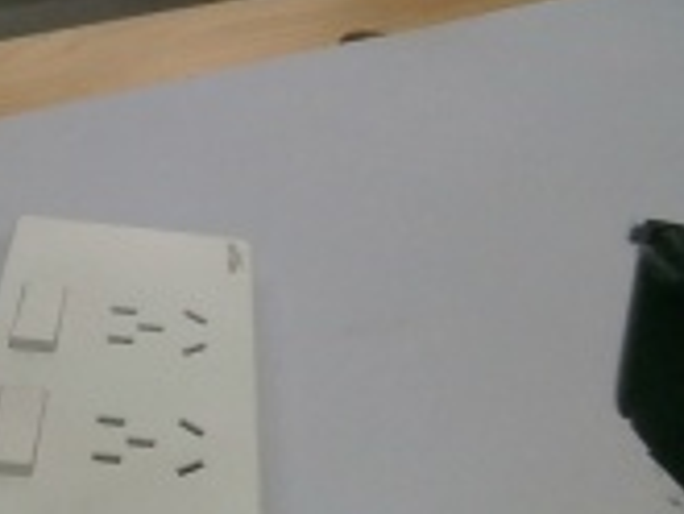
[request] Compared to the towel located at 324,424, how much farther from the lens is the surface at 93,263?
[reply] not in this picture
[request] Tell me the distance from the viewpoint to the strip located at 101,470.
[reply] roughly 24.1 cm
